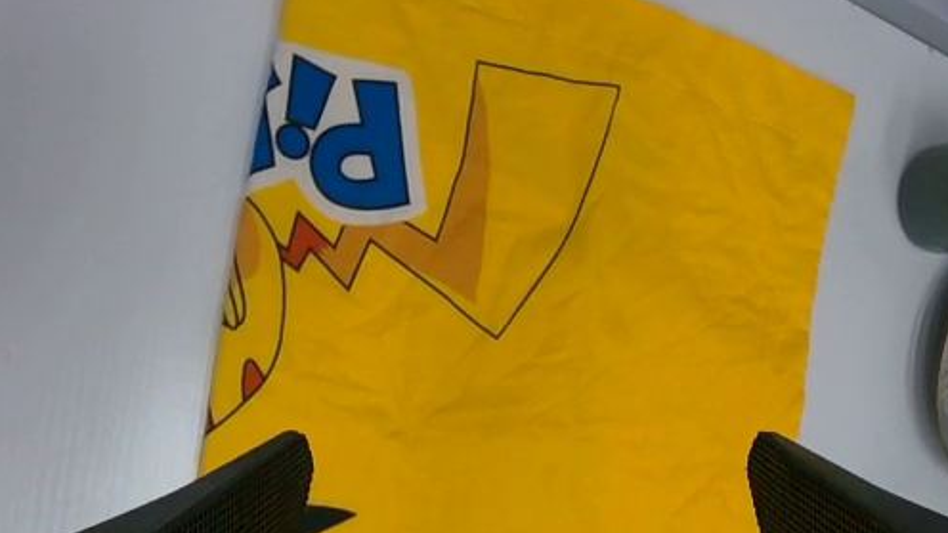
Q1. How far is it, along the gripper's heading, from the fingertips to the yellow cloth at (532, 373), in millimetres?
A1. About 197 millimeters along the axis.

